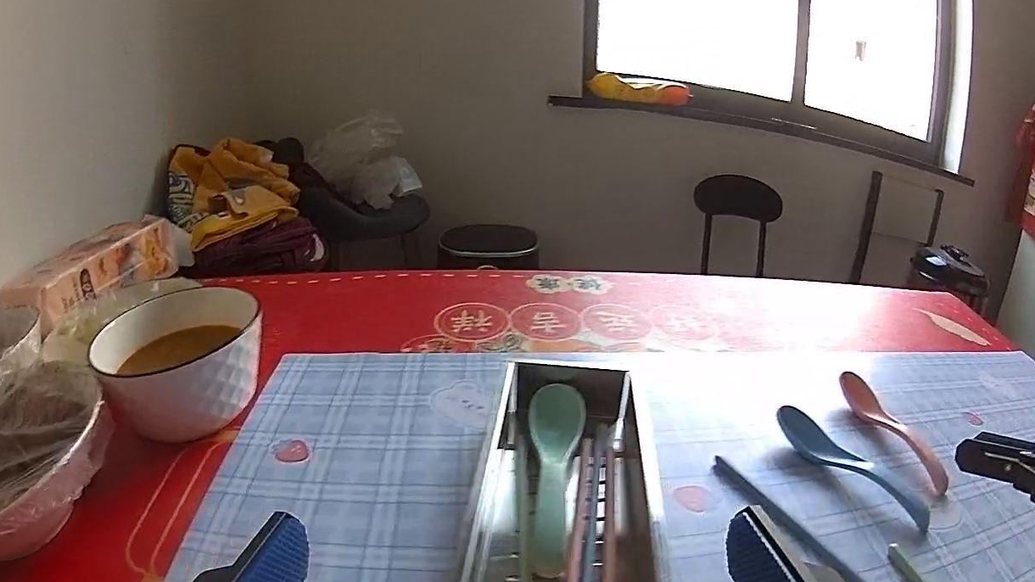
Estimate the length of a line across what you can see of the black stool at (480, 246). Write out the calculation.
Actual span ≈ 22.5 cm
Edge pixels: (438, 246), (538, 247)
Span in the image = √((538 - 438)² + (247 - 246)²) = 100 px
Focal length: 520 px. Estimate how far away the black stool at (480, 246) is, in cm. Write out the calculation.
Distance from the camera = focal length · actual span / span in the image = 520 · 22.5 / 100 = 117.0 cm
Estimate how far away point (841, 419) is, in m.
0.375
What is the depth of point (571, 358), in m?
0.454
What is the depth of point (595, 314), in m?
0.535
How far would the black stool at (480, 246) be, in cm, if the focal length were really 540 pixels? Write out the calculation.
Distance from the camera = focal length · actual span / span in the image = 540 · 22.5 / 100 = 121.5 cm
